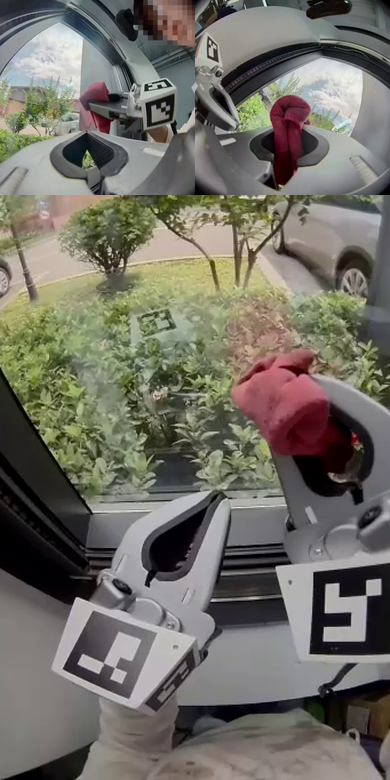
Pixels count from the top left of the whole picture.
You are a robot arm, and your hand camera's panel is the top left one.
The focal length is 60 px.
Operator: The red cloth at pixel 96,92 is how far from the camera (inches)? No need to be exact. Leave out the unit.
Robot: 6
Operator: Find the depth of the spot at pixel 115,51. In inches, please. No need to be exact. Leave out the unit.
Robot: 22
Operator: Could you tell me how far apart the red cloth at pixel 96,92 and the spot at pixel 91,67 really are (inches)? No need to be exact. Leave out the unit.
Robot: 45
Operator: If I'm looking through this camera, how far away is the spot at pixel 44,143 (inches)? No need to be exact. Leave out the unit.
Robot: 2
Operator: Is the spot at pixel 106,77 less than 21 inches out from the lens? True or false?
Robot: False.
Operator: From where this photo was taken, how far away is the spot at pixel 92,86 (inches)? No need to be exact. Leave out the unit.
Robot: 6
Operator: Can you tell how far the spot at pixel 91,67 is from the camera (inches)? No need to be exact. Leave out the unit.
Robot: 45
Operator: Is the spot at pixel 113,64 or is the spot at pixel 107,57 the farther one from the camera?
Robot: spot at pixel 113,64
